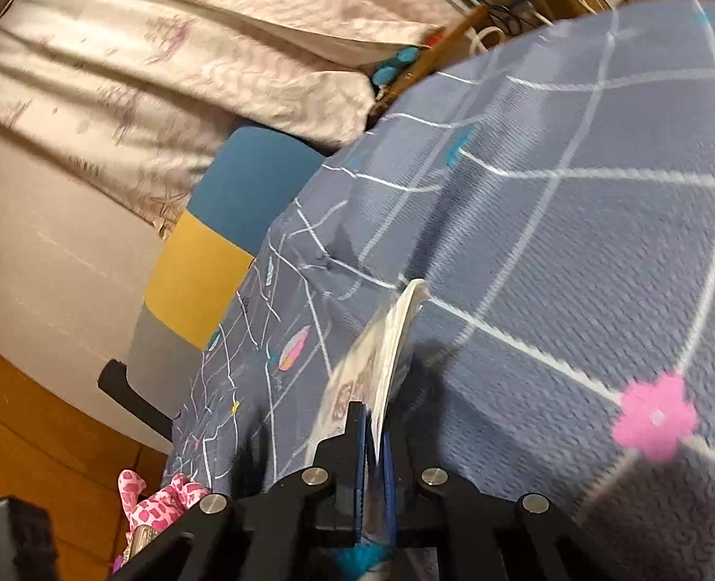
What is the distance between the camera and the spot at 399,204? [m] 0.326 meters.
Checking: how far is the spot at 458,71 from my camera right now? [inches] 14.9 inches.
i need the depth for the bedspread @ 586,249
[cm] 12.2 centimeters.
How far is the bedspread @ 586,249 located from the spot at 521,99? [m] 0.170 meters.
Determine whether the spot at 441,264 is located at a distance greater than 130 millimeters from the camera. Yes.
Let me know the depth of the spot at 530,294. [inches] 5.5 inches.
